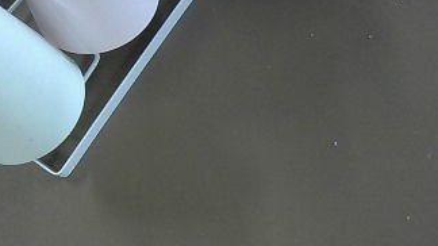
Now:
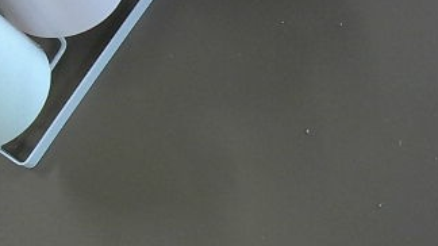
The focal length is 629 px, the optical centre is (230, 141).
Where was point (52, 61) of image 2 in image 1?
[85, 73]
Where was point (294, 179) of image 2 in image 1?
[322, 190]
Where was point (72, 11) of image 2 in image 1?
[106, 29]
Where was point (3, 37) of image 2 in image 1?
[40, 55]
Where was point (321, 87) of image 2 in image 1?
[349, 99]
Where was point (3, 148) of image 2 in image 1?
[39, 159]
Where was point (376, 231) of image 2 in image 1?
[404, 244]
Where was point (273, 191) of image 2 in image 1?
[302, 202]
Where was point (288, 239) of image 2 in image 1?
out of view
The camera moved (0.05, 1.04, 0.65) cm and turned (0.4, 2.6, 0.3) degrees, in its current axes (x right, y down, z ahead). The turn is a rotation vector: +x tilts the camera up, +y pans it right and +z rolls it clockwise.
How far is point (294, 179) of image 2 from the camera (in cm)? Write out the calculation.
In image 1: (322, 190)
Lens distortion: small
With the camera's turn undone = (322, 190) rotated by (-0.4, -2.6, -0.3) degrees = (293, 194)
Disparity in y = 194 - 179 = 15 px
Pixels from centre = 194 - 141 = 53 px
Depth = (focal length × move down - pixels from centre × move ahead) / disparity = (629 × 1.04 - 53 × 0.65) / 15 = (654.16 - 34.45) / 15 = 619.71 / 15 = 41.3 cm
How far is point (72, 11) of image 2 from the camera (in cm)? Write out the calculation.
In image 1: (106, 29)
Lens distortion: small
With the camera's turn undone = (106, 29) rotated by (-0.4, -2.6, -0.3) degrees = (76, 33)
Disparity in y = 33 - 11 = 22 px
Pixels from centre = 33 - 141 = -108 px
Depth = (focal length × move down - pixels from centre × move ahead) / disparity = (629 × 1.04 - (-108) × 0.65) / 22 = (654.16 - (-70.2)) / 22 = 724.36 / 22 = 32.9 cm
